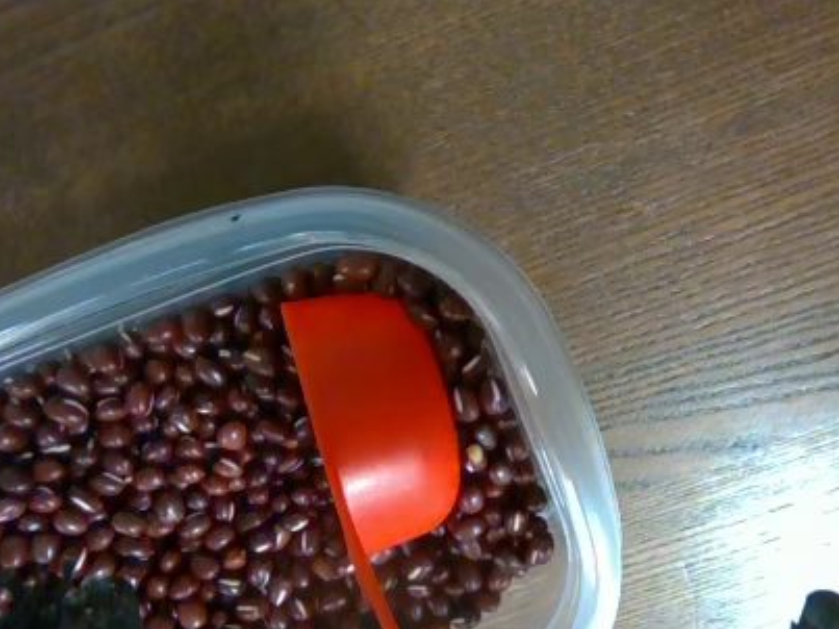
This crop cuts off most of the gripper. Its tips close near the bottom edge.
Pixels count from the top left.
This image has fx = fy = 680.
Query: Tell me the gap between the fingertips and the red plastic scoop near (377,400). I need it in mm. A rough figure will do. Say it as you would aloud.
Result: fifty-eight millimetres
